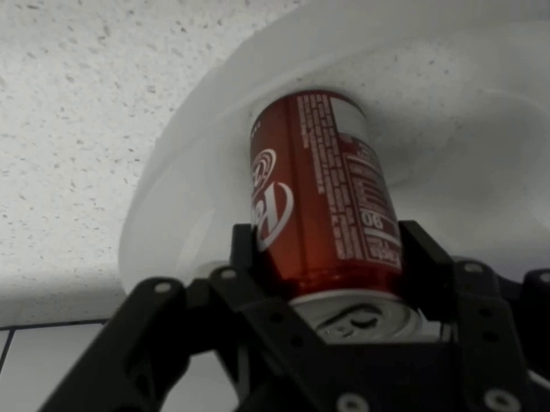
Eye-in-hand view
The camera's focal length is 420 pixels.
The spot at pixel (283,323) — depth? It's 9.2 centimetres away.
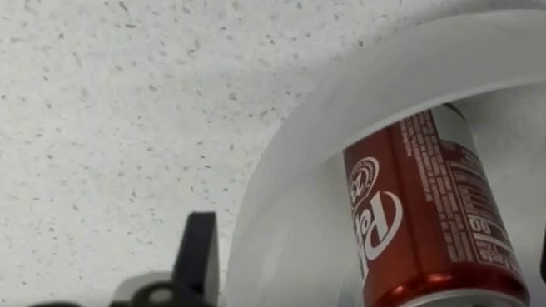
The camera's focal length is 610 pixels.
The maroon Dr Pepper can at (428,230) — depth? It's 21.2 centimetres away.
